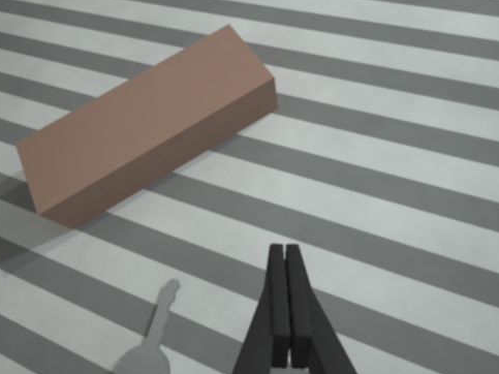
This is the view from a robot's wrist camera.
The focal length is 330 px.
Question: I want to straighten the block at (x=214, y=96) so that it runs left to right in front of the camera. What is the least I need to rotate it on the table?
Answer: 31 deg.

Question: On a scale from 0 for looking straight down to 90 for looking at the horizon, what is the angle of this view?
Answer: 25 deg.

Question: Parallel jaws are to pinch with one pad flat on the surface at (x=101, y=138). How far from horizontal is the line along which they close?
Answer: 90 deg.

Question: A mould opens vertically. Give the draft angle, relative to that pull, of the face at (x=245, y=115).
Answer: 0 deg.

